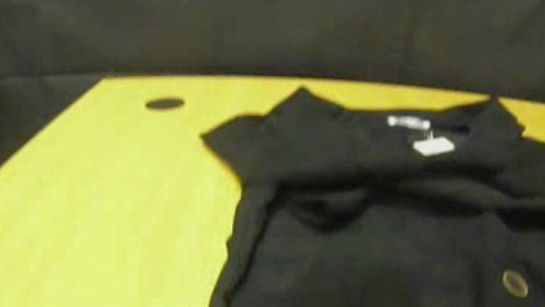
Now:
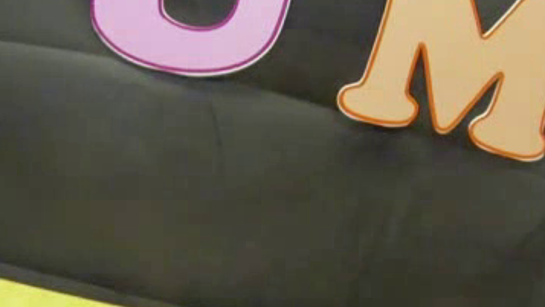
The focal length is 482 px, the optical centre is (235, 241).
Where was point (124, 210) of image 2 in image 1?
[203, 8]
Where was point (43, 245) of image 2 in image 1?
[141, 45]
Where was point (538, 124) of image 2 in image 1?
out of view
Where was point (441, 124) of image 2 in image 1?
out of view
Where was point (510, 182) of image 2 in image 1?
out of view
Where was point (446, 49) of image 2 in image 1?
out of view
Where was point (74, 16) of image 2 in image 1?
out of view
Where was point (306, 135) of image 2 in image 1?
out of view
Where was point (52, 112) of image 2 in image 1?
out of view
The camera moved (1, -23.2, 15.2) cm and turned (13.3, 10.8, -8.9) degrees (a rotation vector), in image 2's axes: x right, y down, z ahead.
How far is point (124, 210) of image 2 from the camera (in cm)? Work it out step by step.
Same point in image 1: (203, 8)
Lens distortion: too large to triangulate
Estimated depth ≈ 63.7 cm
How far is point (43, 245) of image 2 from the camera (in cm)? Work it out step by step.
Same point in image 1: (141, 45)
Lens distortion: too large to triangulate
Estimated depth ≈ 65.2 cm
